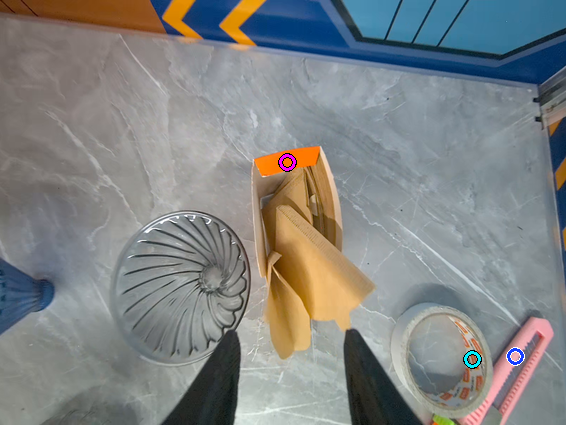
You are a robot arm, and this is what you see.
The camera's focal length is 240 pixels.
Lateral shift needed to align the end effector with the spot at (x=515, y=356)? right by 232 mm
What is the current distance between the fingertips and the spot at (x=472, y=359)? 263 mm
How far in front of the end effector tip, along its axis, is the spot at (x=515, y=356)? 92 mm
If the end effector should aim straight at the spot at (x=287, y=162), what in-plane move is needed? left by 4 mm, up by 33 mm
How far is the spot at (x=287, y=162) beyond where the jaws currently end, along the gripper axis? 117 mm
